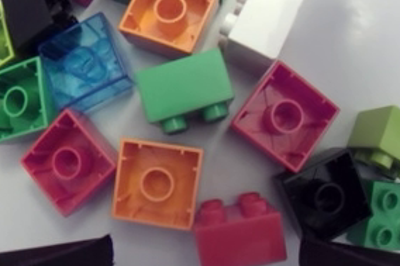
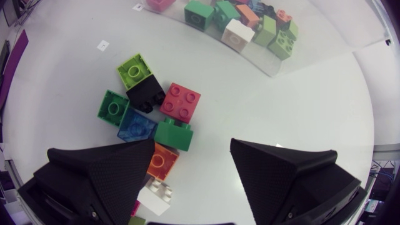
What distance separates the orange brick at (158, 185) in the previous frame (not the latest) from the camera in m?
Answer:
The orange brick at (158, 185) in the previous frame (not the latest) sits about 0.124 m away.
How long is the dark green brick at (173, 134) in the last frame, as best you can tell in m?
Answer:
It's 0.031 m long.
